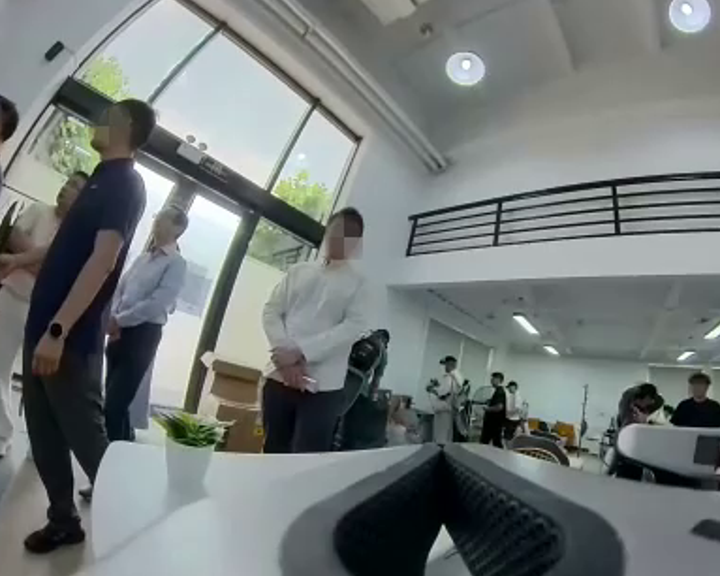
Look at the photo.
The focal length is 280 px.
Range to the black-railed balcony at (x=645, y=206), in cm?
210.4 cm from the camera.
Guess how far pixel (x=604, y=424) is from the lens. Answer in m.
Somewhere near 4.110 m.
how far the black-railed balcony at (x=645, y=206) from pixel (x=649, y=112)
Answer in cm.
It's about 157.5 cm.
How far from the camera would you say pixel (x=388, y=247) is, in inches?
175.5 in.
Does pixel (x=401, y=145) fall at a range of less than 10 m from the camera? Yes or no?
yes
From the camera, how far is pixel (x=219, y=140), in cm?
It's roughly 319.4 cm from the lens.
